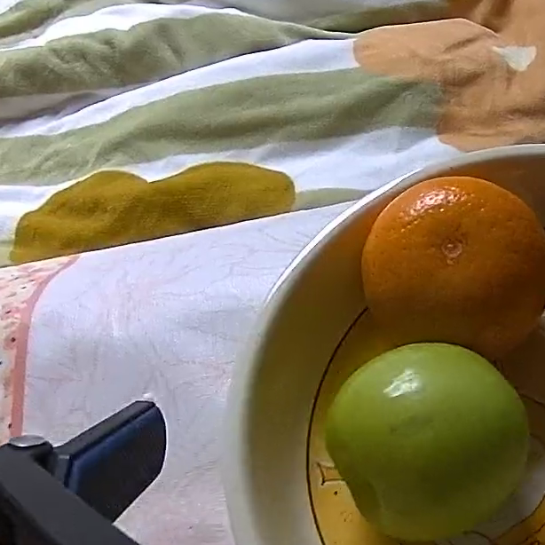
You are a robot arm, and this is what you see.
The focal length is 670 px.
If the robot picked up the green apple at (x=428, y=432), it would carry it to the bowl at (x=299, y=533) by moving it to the left in the frame.
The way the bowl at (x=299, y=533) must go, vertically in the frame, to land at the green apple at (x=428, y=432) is up.
